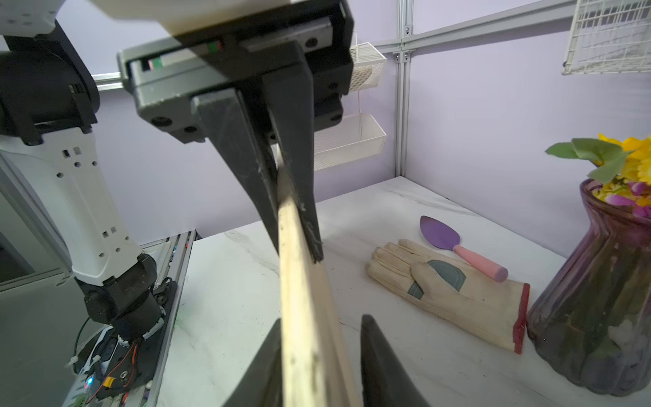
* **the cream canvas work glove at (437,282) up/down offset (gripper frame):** down: 21.0 centimetres
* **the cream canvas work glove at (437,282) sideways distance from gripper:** right: 20.0 centimetres
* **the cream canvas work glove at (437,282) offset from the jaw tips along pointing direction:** 23.5 centimetres
